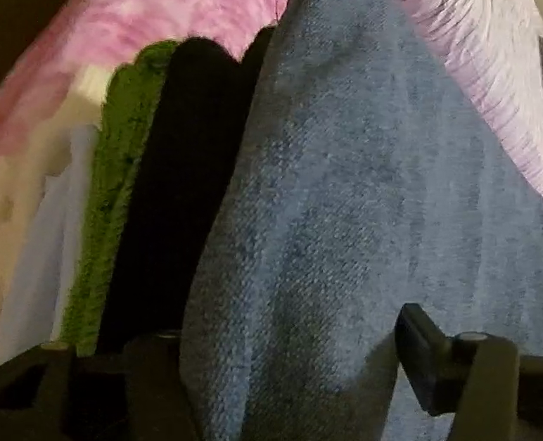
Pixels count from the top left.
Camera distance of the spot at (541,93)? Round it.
I'd say 93 centimeters.
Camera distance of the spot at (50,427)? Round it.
I'd say 7 centimeters.
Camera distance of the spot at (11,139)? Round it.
I'd say 30 centimeters.
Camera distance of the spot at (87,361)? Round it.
I'd say 9 centimeters.
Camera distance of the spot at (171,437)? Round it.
I'd say 7 centimeters.
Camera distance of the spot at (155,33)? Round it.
I'd say 39 centimeters.
